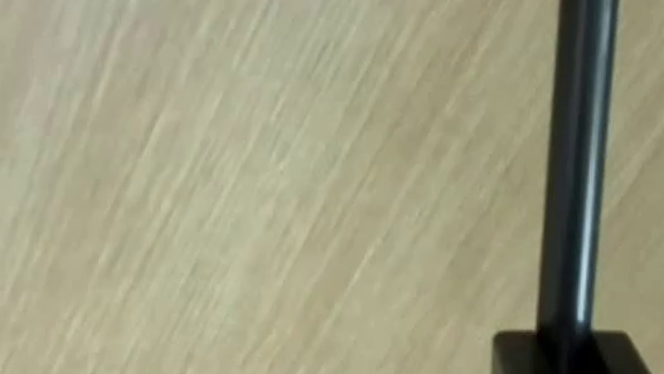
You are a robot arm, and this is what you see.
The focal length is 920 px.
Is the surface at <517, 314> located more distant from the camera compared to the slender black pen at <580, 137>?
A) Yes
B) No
A)
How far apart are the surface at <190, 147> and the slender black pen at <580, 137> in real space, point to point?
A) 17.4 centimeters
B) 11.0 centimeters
B)
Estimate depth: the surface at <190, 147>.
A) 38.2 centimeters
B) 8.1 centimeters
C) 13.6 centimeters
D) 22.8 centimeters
D)
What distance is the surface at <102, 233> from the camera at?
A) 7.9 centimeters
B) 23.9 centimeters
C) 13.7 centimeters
B)
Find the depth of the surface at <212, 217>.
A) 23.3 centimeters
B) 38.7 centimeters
A)
